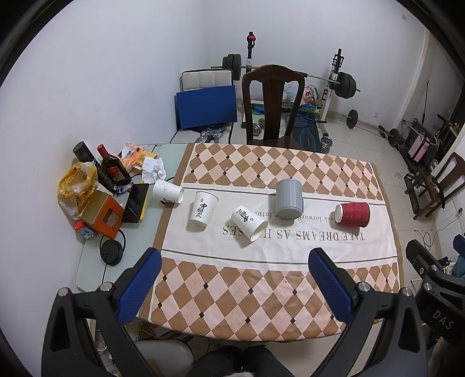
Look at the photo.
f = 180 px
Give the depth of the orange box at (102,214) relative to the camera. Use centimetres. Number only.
43.1
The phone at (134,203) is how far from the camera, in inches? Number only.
21.7
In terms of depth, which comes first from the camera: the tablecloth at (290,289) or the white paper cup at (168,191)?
tablecloth
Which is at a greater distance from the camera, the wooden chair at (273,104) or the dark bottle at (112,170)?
wooden chair
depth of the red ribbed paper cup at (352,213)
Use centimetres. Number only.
46.5
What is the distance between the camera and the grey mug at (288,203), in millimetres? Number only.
483
